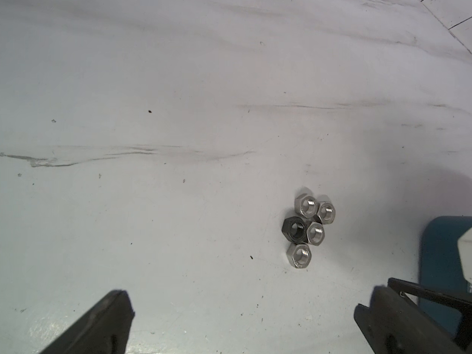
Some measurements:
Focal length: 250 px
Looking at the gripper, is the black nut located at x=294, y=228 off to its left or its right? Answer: Going by the photo, right.
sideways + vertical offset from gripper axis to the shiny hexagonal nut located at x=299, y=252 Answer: It's 66 millimetres right and 131 millimetres down.
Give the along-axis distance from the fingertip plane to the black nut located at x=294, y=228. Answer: The black nut located at x=294, y=228: 157 millimetres.
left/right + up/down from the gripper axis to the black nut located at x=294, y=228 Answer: It's 61 millimetres right and 110 millimetres down in the gripper's frame.
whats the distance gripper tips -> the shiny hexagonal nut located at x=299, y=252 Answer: That's about 206 millimetres.
